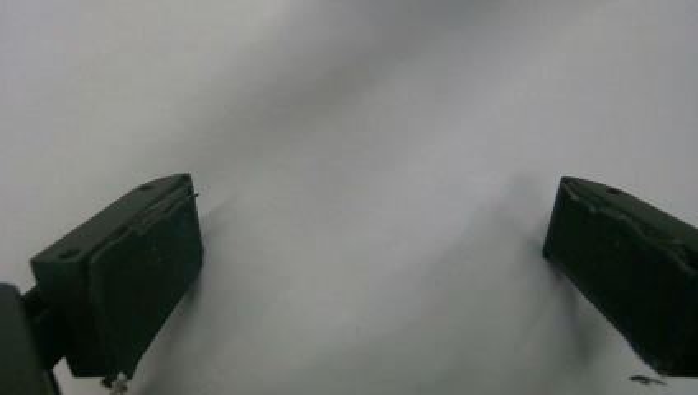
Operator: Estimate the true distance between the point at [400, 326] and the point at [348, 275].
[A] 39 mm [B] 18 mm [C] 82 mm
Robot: B
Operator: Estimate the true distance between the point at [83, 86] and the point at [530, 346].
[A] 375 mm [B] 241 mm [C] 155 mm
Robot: C
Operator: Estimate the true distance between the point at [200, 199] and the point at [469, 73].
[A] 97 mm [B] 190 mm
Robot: A
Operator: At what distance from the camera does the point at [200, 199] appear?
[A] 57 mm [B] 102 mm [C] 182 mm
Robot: B
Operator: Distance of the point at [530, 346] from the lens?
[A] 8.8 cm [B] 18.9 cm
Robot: A
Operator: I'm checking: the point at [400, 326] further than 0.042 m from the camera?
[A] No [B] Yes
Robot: B
